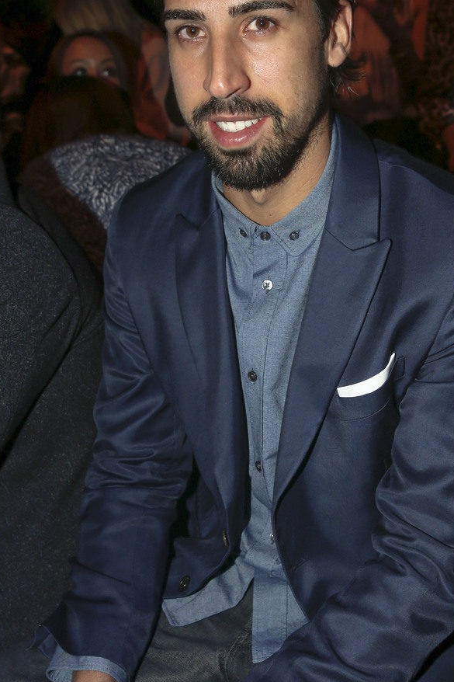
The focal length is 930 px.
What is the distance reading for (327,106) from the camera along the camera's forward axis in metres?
1.49

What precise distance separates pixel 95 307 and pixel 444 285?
2.20 feet

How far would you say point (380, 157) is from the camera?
1.48 metres

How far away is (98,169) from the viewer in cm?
230

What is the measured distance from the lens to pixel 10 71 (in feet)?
15.5

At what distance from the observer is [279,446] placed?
1.38 m

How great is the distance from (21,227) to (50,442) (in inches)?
15.4

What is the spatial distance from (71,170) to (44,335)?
0.89 meters

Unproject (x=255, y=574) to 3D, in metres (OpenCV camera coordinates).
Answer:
(0.05, 0.39, 1.55)

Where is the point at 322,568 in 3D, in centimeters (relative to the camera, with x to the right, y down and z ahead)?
(15, 35, 143)

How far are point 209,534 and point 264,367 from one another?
0.34 metres

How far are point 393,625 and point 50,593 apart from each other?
26.2 inches

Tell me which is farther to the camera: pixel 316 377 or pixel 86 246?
pixel 86 246

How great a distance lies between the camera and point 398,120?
376 centimetres

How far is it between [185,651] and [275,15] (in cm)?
101

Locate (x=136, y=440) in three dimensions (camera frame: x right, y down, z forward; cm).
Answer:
(-15, 17, 159)

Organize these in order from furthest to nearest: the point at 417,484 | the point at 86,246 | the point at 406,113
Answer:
the point at 406,113
the point at 86,246
the point at 417,484

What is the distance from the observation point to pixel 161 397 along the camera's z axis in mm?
1588

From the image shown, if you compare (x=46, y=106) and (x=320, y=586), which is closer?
(x=320, y=586)

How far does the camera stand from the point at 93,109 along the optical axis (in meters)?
4.03

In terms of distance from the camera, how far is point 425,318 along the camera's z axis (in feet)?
4.33

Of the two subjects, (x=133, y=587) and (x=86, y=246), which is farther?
(x=86, y=246)

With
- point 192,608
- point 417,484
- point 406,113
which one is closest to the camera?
point 417,484
